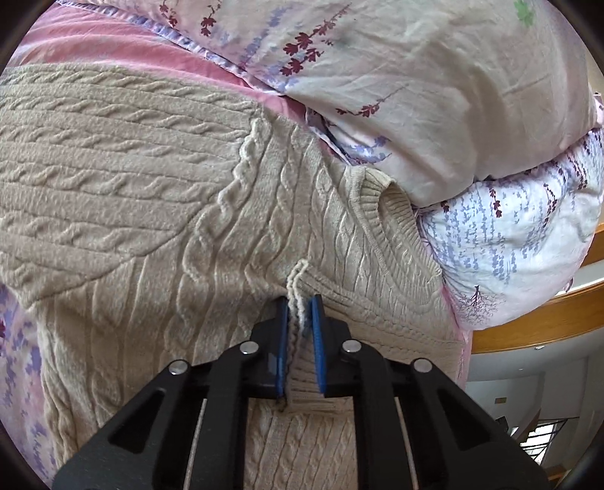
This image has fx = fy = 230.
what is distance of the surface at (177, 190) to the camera Around 8.8 cm.
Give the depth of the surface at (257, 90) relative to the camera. Estimated at 13.9 cm.
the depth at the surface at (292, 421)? I'd say 10.7 cm.
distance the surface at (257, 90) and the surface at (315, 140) It comes to 5.8 cm.
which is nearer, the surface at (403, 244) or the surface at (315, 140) That's the surface at (315, 140).
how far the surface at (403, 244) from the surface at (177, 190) It comes to 22.7 cm.
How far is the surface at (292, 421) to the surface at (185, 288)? Approximately 9.9 cm.
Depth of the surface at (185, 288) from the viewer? It's roughly 8.1 cm from the lens.
